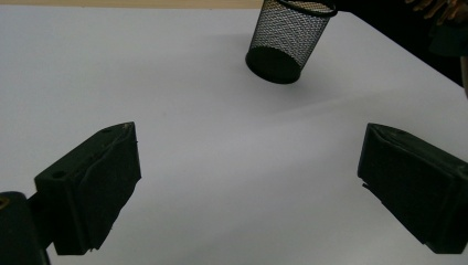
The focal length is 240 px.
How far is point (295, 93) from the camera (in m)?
0.320
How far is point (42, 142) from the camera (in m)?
0.194
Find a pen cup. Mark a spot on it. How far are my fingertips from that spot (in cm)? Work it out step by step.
Where the fingertips would meet: at (255, 136), depth ≈ 11.2 cm
Pen cup: at (293, 20), depth ≈ 26.2 cm
Ahead = object depth - fingertip depth = 26.2 - 11.2 = 15.0 cm
Right of the fingertips ≈ 5.5 cm
Down from the fingertips ≈ -12.5 cm
Straight-line distance = √(ahead² + right² + down²) = √(15.0² + 5.5² + (-12.5)²) = 20.3 cm
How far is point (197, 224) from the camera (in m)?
0.181
